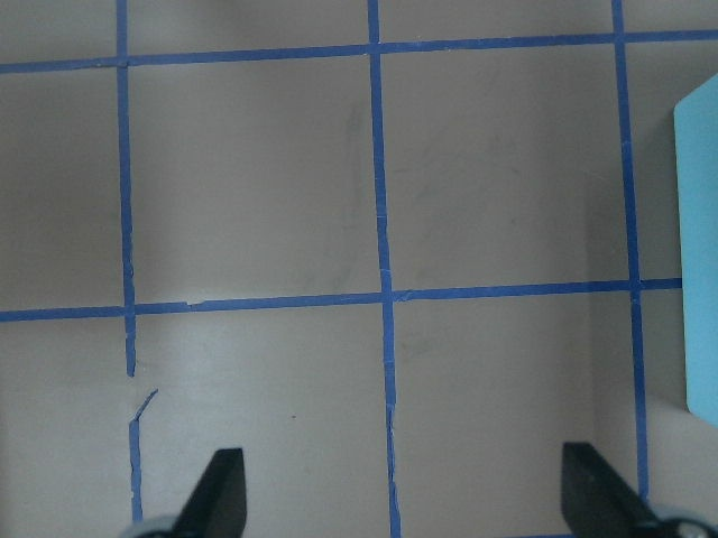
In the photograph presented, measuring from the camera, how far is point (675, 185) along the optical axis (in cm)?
50.0

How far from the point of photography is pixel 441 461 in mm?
497

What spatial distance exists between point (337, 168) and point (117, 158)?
0.694 feet

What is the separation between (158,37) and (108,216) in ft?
0.59

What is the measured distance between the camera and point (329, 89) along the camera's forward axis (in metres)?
0.50

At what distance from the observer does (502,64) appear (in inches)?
19.72

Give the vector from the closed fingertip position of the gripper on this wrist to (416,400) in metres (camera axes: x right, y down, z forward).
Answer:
(0.038, 0.070, 0.338)

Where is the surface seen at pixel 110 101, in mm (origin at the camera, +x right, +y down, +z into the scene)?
(-246, -158, 498)

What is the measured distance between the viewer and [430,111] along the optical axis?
1.640 feet

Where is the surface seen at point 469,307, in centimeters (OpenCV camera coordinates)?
(10.0, 4.1, 49.8)

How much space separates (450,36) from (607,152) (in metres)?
0.19

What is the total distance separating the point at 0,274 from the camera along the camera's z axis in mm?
496

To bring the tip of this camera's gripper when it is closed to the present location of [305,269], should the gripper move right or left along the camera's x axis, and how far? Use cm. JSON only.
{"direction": "left", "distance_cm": 6.9}

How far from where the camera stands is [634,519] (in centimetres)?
10.9

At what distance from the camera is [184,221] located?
19.59 inches

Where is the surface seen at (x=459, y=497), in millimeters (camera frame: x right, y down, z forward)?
(90, 222, 496)

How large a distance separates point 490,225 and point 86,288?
0.39m

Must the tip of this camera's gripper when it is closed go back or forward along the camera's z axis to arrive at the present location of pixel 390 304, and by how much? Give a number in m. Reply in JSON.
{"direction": "forward", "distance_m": 0.338}

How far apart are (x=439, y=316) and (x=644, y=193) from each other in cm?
23.2

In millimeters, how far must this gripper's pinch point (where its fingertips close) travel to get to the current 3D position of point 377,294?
340

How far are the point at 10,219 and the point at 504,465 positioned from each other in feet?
1.74

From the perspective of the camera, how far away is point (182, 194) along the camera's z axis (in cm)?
49.8
